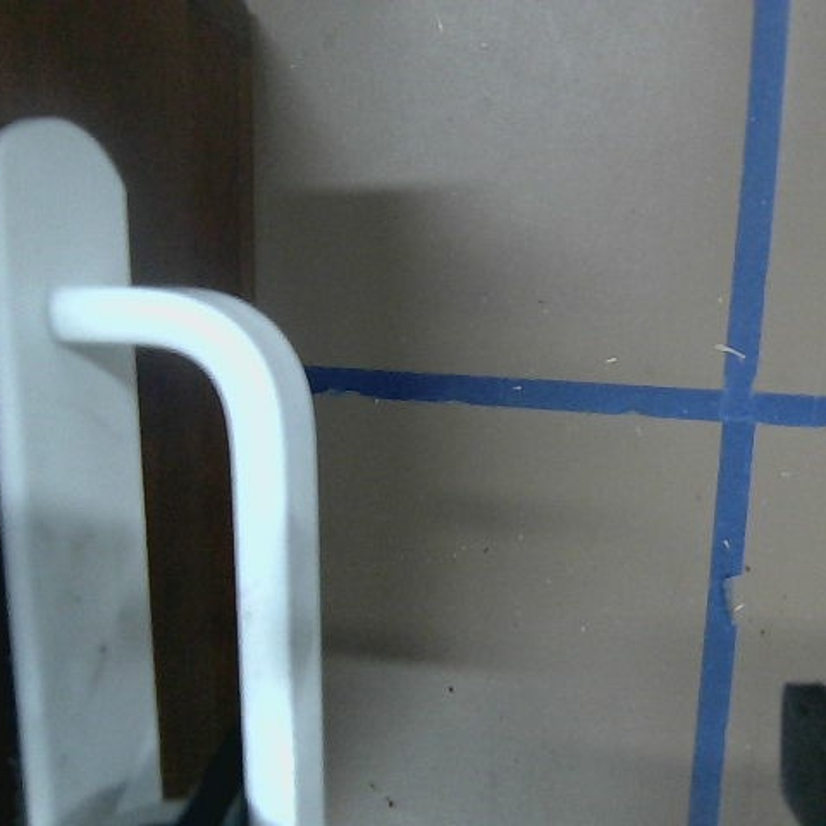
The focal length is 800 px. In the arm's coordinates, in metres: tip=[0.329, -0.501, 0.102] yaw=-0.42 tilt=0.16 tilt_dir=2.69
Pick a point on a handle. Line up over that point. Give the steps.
Handle: at (274, 517)
Where the gripper would land: (563, 557)
Error right in the picture ~ -0.031 m
Error up in the picture ~ 0.050 m
Picture right, in the arm's axes = (cos(yaw), sin(yaw)) = (cos(-0.42), sin(-0.42)) = (0.913, -0.408)
Picture up, in the arm's axes = (-sin(yaw), cos(yaw)) = (0.408, 0.913)
Move = error right * picture right + error up * picture up = -0.031 * (0.913, -0.408) + 0.050 * (0.408, 0.913) = (-0.008, 0.058) m
New position = tip + move = (0.329, -0.501) + (-0.008, 0.058) = (0.321, -0.443) m
Length of the move = sqrt((-0.008)**2 + 0.058**2) = 0.059 m
Lined up to begin with (within 0.02 m)? 0.059 >= 0.02, so no
